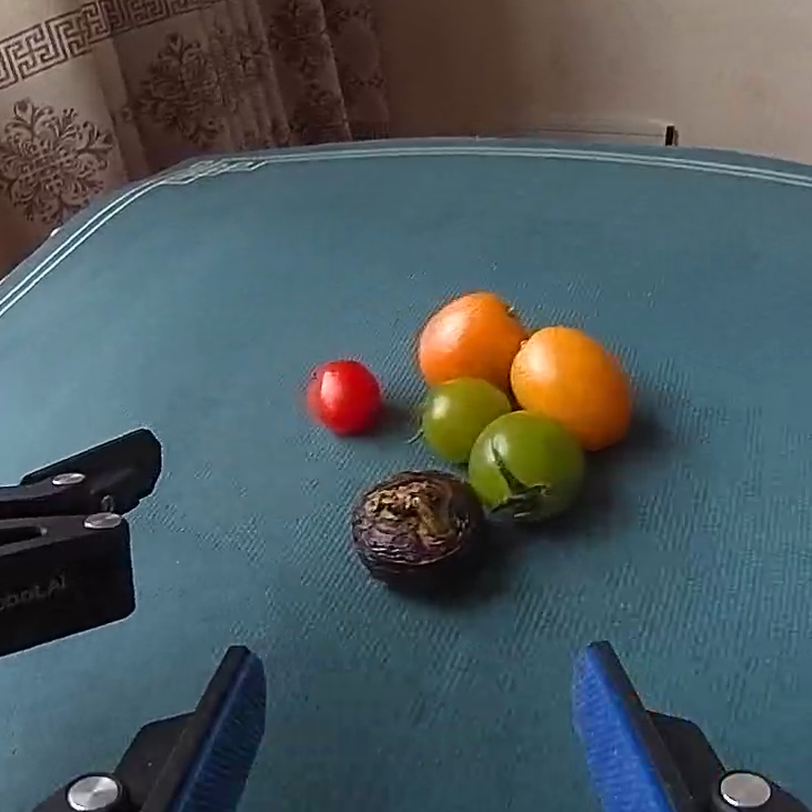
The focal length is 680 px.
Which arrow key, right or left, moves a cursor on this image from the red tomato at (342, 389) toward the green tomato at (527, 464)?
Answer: right
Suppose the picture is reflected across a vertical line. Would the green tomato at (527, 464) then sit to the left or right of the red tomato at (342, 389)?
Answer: left
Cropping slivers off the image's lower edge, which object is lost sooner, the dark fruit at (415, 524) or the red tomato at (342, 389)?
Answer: the dark fruit
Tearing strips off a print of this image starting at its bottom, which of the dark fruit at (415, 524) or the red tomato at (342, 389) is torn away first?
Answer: the dark fruit
